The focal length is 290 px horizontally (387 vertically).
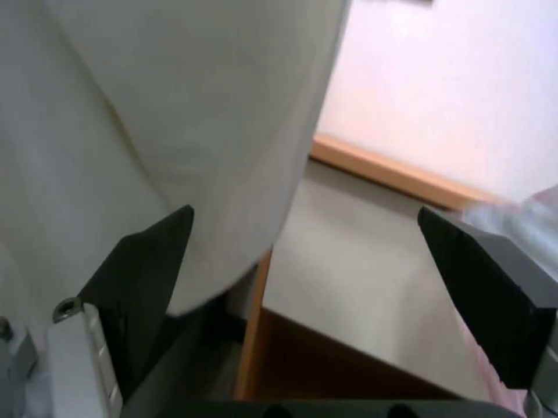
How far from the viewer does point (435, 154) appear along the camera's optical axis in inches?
22.65

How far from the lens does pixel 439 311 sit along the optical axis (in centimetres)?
29.8

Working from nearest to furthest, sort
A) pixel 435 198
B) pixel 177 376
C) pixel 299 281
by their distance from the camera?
pixel 435 198 → pixel 299 281 → pixel 177 376

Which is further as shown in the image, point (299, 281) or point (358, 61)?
point (358, 61)

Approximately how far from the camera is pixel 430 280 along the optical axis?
0.970ft

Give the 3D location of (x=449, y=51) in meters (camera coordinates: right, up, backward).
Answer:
(0.331, 0.230, -0.548)

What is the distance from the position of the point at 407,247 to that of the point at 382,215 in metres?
0.036

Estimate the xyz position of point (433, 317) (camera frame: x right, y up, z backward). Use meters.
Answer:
(0.164, -0.087, -0.301)

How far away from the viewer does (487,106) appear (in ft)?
1.790

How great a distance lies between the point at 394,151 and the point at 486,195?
190 mm

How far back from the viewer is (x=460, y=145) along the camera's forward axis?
564mm

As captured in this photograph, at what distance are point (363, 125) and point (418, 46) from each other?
15.2cm

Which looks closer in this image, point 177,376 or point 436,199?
point 436,199

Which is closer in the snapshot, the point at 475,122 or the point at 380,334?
the point at 380,334

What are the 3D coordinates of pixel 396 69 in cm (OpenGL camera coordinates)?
(23.5, 21.3, -57.1)

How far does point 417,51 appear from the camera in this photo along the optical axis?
55.9 centimetres

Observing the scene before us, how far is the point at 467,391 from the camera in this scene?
0.997 feet

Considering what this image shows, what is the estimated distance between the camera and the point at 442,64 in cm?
55.3

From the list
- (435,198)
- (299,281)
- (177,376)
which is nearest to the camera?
(435,198)

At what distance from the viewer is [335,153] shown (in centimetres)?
28.6

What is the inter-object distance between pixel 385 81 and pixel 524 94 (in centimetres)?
25.4

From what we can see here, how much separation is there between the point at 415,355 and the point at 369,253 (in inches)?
3.94

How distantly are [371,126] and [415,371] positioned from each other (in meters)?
0.389
